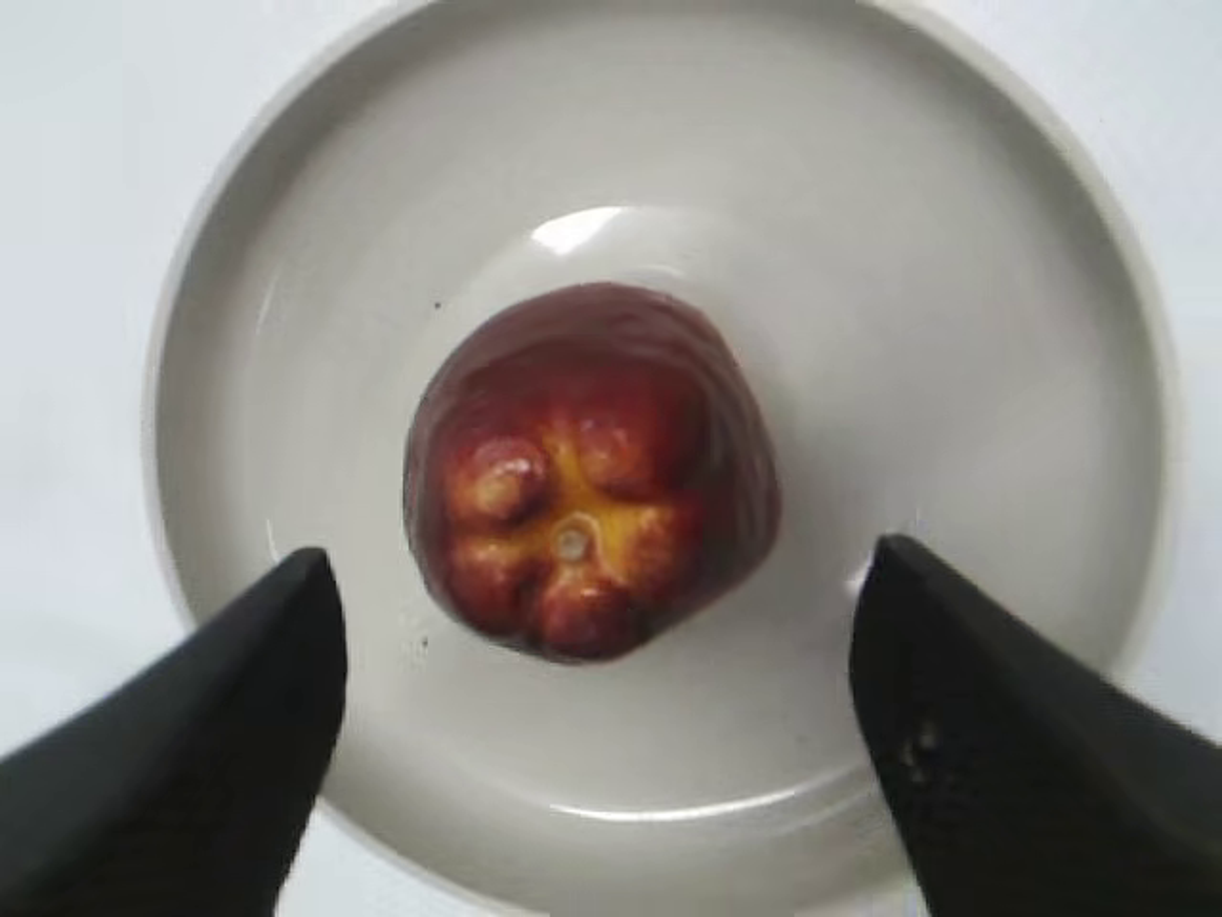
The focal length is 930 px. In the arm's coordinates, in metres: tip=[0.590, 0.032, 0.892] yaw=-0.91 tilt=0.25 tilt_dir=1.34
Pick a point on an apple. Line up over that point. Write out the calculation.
Apple: pixel (589, 469)
Where the gripper would land: (632, 541)
Offset right in the image ≈ -0.007 m
Offset up in the image ≈ 0.012 m
Image right, in the arm's axes = (cos(yaw), sin(yaw)) = (cos(-0.91), sin(-0.91)) = (0.614, -0.790)
Image up, in the arm's axes = (-sin(yaw), cos(yaw)) = (0.790, 0.614)
Move = offset right × image right + offset up × image up = -0.007 × (0.614, -0.790) + 0.012 × (0.790, 0.614) = (0.005, 0.013) m
Goal = tip + move = (0.590, 0.032) + (0.005, 0.013) = (0.595, 0.045) m
Distance to move = √(0.005² + 0.013²) = 0.014 m
Already lined up (within 0.02 m)? 0.014 < 0.02, so yes
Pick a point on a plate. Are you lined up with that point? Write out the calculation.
Plate: pixel (993, 287)
Where the gripper would land: (632, 541)
Offset right in the image ≈ 0.070 m
Offset up in the image ≈ 0.034 m
Image right, in the arm's axes = (cos(yaw), sin(yaw)) = (cos(-0.91), sin(-0.91)) = (0.614, -0.790)
Image up, in the arm's axes = (-sin(yaw), cos(yaw)) = (0.790, 0.614)
Move = offset right × image right + offset up × image up = 0.070 × (0.614, -0.790) + 0.034 × (0.790, 0.614) = (0.070, -0.034) m
Goal = tip + move = (0.590, 0.032) + (0.070, -0.034) = (0.660, -0.002) m
Distance to move = √(0.070² + (-0.034)²) = 0.078 m
Lined up (within 0.02 m)? 0.078 ≥ 0.02, so no
